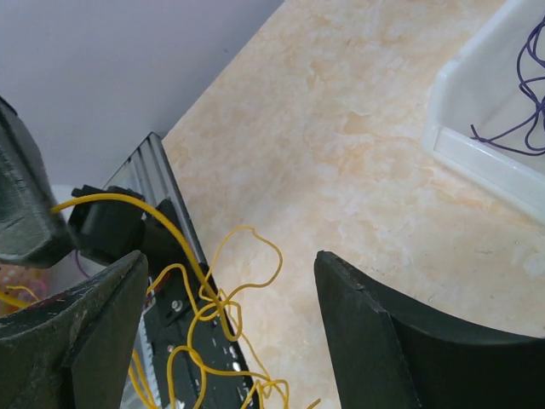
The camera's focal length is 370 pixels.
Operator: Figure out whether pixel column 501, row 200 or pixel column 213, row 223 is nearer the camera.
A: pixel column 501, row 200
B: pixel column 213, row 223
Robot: A
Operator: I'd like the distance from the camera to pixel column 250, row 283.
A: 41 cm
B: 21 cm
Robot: A
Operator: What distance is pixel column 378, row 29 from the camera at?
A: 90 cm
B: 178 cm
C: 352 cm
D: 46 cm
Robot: D
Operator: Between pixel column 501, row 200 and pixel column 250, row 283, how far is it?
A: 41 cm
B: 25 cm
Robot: B
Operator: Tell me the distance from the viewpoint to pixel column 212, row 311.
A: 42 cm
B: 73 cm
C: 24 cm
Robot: A
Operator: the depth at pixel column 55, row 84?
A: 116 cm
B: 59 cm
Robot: B
